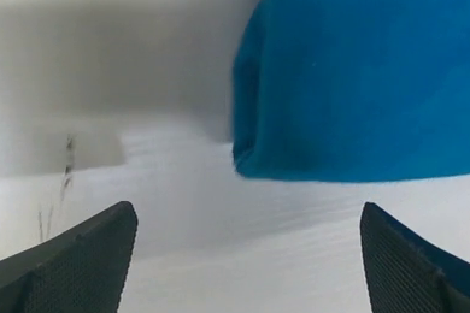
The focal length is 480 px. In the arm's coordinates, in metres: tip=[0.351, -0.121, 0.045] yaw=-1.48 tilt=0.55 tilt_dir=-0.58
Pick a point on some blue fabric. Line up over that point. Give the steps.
Blue fabric: pixel (450, 25)
Going straight down, the gripper lands at: (216, 164)
Error right in the picture ≈ 0.084 m
Error up in the picture ≈ 0.050 m
Picture right, in the arm's axes = (cos(yaw), sin(yaw)) = (cos(-1.48), sin(-1.48)) = (0.091, -0.996)
Picture up, in the arm's axes = (-sin(yaw), cos(yaw)) = (0.996, 0.091)
Move = error right × picture right + error up × picture up = 0.084 × (0.091, -0.996) + 0.050 × (0.996, 0.091) = (0.057, -0.079) m
New position = tip + move = (0.351, -0.121) + (0.057, -0.079) = (0.408, -0.200) m
Distance to move = √(0.057² + (-0.079)²) = 0.097 m
Already lined up (within 0.02 m)? 0.097 ≥ 0.02, so no
